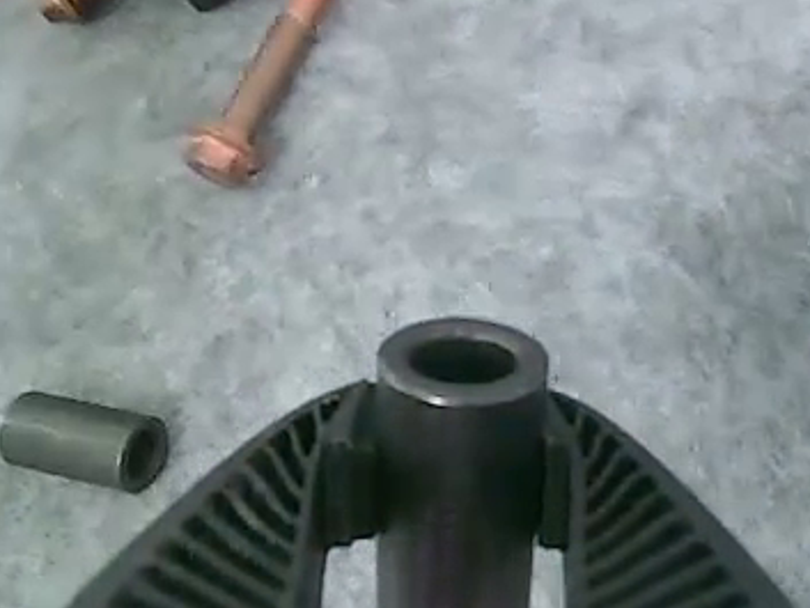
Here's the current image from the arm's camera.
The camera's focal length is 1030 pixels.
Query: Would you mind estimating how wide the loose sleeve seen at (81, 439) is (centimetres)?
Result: 1.8 cm wide.
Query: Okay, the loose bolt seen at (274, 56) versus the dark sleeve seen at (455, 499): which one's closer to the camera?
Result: The dark sleeve is in front.
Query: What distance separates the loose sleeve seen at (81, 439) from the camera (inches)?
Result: 9.3 in from the camera.
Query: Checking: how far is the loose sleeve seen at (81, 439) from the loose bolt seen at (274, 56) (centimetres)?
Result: Roughly 10.4 cm in a straight line.
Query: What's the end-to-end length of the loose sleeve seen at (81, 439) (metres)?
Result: I make the loose sleeve seen at (81, 439) about 0.040 m.
